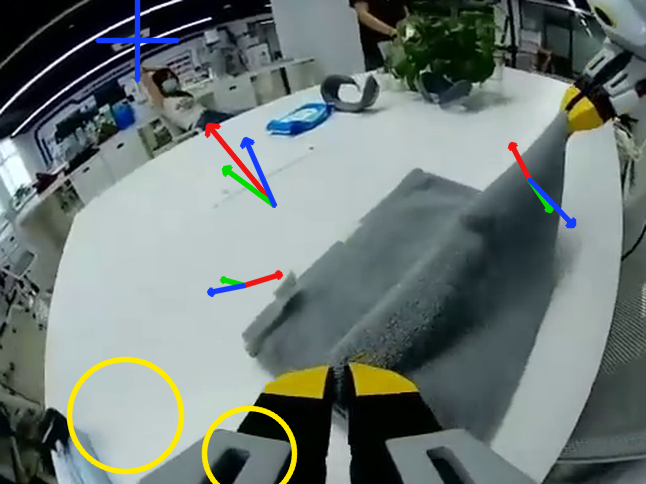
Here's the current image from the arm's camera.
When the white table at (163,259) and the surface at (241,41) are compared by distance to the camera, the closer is the white table at (163,259).
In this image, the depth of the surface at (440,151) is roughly 0.467 m.
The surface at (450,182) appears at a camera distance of 0.382 m.
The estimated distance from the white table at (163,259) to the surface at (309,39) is 3.398 m.
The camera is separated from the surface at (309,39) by 2.714 m.
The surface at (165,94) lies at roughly 1.729 m from the camera.
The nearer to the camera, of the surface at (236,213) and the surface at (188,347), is the surface at (188,347).
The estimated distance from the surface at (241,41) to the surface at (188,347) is 6.595 m.
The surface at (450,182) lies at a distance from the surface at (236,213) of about 0.340 m.
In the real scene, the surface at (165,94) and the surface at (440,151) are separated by 2.185 m, point to point.
